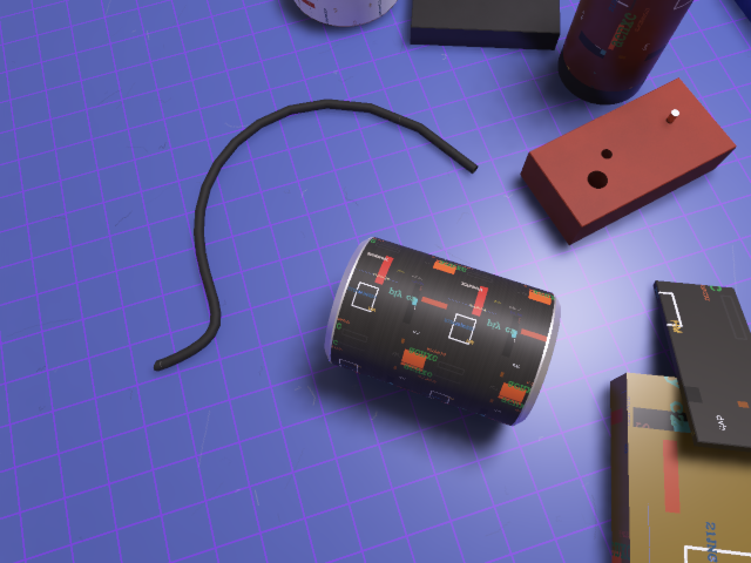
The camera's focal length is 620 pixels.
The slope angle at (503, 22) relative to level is 0 degrees.
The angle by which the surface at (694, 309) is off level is 24 degrees.
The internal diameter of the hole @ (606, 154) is 0.007 meters.
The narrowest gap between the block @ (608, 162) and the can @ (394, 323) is 0.053 meters.
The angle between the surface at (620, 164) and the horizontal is 0 degrees.
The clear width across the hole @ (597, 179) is 0.012 meters.
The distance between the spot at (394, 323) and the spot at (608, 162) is 0.178 meters.
